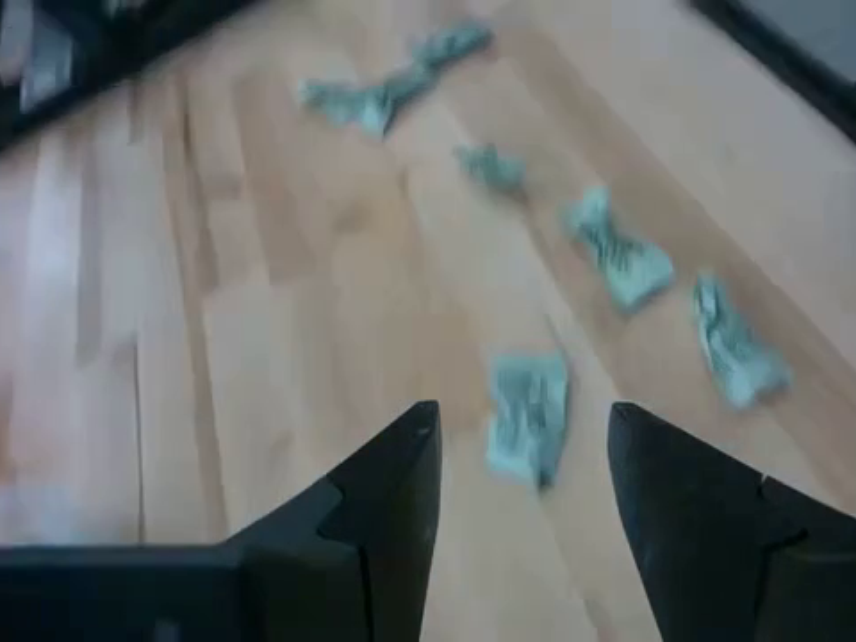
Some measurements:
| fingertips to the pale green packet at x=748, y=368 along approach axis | 9 cm |
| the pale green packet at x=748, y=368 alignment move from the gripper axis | Right: 9 cm; down: 3 cm |
